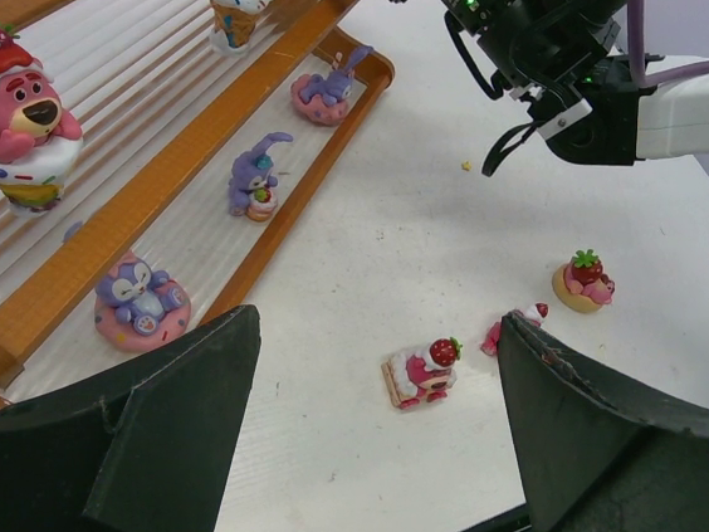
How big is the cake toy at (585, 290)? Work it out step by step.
Physical size ≈ 6.1 cm
Edge pixels: (569, 262), (597, 309)
Size in the image = √((597 - 569)² + (309 - 262)²) = 55 px
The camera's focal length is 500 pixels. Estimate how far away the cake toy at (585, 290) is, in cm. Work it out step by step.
Distance = focal length × physical size / size in the image = 500 × 6.1 / 55 = 55.5 cm
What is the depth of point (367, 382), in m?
0.408
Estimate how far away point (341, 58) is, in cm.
57.6
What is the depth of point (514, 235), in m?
0.563
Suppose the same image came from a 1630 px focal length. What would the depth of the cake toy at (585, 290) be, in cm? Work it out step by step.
Distance = focal length × physical size / size in the image = 1630 × 6.1 / 55 = 180.8 cm
